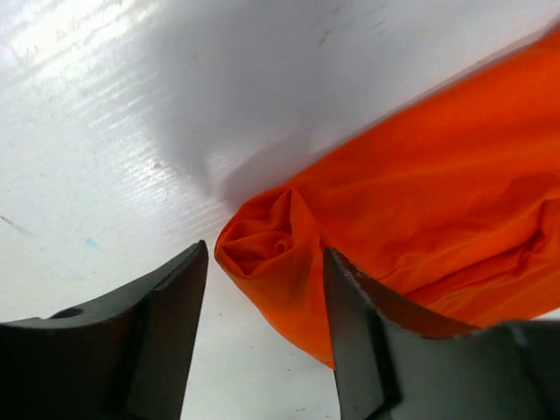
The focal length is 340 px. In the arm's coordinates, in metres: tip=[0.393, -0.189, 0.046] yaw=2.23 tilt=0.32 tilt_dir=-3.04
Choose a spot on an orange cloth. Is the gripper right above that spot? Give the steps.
Orange cloth: at (440, 201)
Spot straight below the gripper: (262, 238)
Gap right in the picture ≈ 0.098 m
Gap up in the picture ≈ 0.000 m
Picture right, in the arm's axes = (cos(yaw), sin(yaw)) = (cos(2.23), sin(2.23)) = (-0.612, 0.790)
Picture up, in the arm's axes = (-sin(yaw), cos(yaw)) = (-0.790, -0.612)
Move = gap right × picture right + gap up × picture up = 0.098 × (-0.612, 0.790) + 0.000 × (-0.790, -0.612) = (-0.060, 0.077) m
Goal = tip + move = (0.393, -0.189) + (-0.060, 0.077) = (0.333, -0.112) m
Length of the move = √((-0.060)² + 0.077²) = 0.098 m
Lined up (within 0.02 m)? 0.098 ≥ 0.02, so no
